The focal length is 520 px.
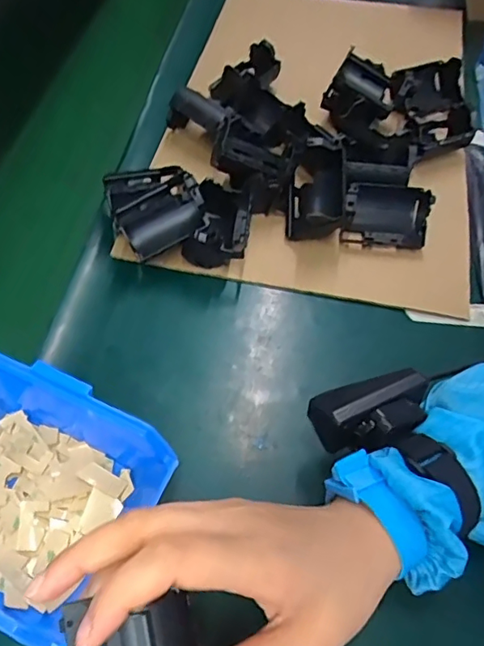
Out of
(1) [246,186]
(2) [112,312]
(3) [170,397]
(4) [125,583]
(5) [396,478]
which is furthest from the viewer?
(1) [246,186]

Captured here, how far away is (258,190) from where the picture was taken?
1.563 feet

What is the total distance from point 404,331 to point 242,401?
5.70 inches

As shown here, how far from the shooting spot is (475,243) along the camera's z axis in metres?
0.492

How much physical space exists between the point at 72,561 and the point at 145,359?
0.688 feet

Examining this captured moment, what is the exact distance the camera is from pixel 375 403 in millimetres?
303

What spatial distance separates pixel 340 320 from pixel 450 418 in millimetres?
149

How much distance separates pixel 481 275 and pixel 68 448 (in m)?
0.363

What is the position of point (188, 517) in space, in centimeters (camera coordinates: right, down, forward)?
(-2.3, 8.4, 21.7)

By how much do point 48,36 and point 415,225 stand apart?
122.9 cm

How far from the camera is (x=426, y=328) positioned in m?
0.429

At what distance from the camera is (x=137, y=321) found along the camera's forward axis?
0.418 metres

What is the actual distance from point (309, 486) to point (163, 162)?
1.202 feet

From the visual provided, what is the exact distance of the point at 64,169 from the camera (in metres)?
0.618

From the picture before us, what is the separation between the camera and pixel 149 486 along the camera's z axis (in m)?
0.309

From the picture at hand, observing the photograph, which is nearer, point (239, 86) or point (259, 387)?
point (259, 387)

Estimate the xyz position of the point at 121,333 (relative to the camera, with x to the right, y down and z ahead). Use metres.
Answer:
(-0.095, 0.009, 0.410)

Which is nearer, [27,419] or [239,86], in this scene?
[27,419]

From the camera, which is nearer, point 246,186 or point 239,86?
point 246,186

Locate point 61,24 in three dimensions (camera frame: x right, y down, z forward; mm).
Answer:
(-428, -694, 1330)

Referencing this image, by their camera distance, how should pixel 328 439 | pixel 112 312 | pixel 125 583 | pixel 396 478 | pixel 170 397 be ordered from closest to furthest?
1. pixel 125 583
2. pixel 396 478
3. pixel 328 439
4. pixel 170 397
5. pixel 112 312

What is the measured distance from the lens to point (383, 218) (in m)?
0.482

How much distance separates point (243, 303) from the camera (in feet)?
1.444
